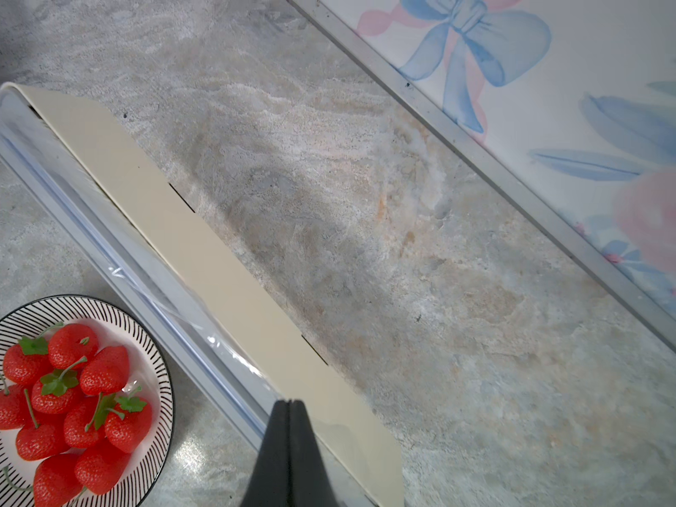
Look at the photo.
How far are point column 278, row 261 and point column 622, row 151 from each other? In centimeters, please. 32.5 cm
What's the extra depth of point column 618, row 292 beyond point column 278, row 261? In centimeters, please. 7.1 cm
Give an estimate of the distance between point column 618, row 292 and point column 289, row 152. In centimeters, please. 40.2 cm
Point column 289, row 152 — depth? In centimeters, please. 31.8 cm
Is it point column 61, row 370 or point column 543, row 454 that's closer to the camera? point column 61, row 370
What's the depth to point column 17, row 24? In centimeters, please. 27.6 cm
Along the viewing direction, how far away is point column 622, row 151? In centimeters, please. 29.0 cm
